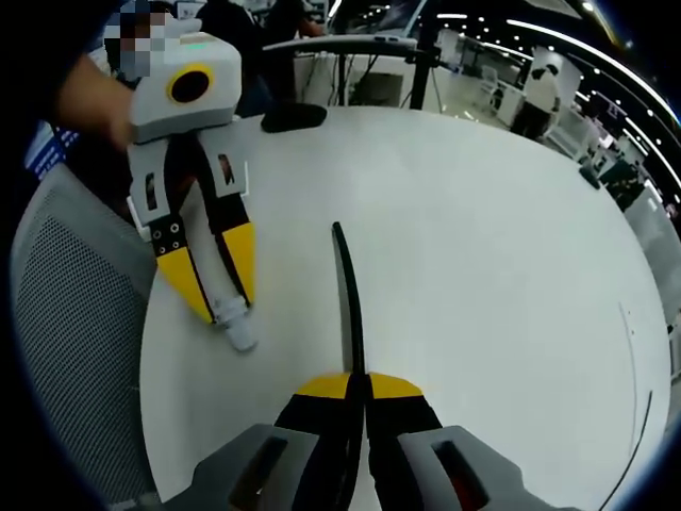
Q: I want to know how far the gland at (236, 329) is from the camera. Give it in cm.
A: Depth: 12.3 cm.
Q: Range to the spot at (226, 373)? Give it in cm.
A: Somewhere near 11.5 cm.
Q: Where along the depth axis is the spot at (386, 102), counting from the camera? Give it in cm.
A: Somewhere near 164.8 cm.
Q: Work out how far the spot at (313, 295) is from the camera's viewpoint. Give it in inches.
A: Estimated at 5.8 in.
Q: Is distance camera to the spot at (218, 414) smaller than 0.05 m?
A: No
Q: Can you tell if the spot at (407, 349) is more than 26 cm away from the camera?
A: No
